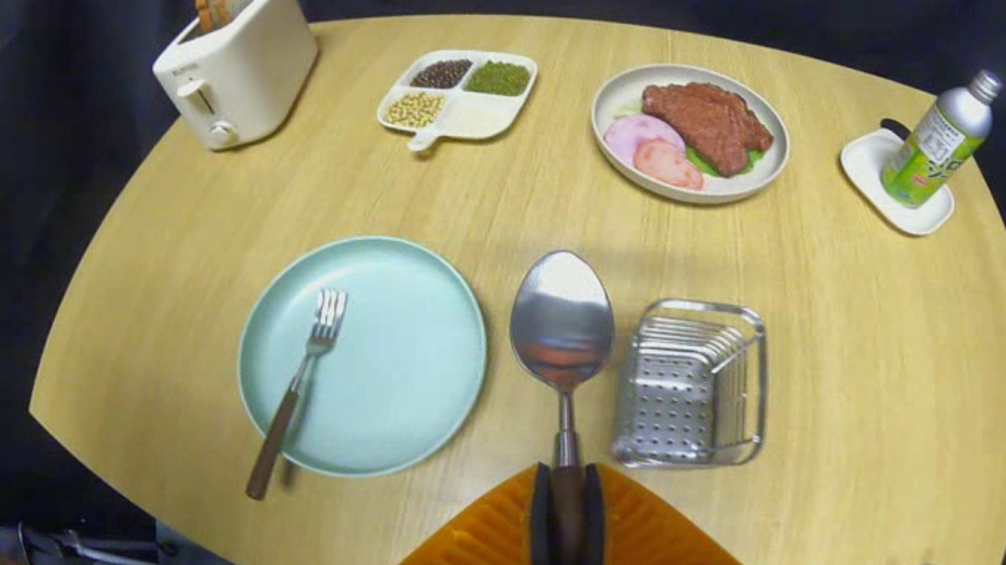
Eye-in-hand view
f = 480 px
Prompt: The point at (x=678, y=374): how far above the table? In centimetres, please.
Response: ~1.5 centimetres

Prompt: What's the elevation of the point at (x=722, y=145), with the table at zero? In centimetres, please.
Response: ~2.6 centimetres

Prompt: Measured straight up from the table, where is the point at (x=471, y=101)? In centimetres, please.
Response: ~1.7 centimetres

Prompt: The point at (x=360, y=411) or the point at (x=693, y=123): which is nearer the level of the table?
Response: the point at (x=360, y=411)

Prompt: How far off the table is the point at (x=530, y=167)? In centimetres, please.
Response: ~0.0 centimetres

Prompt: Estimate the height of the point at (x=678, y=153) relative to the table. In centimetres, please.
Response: ~1.5 centimetres

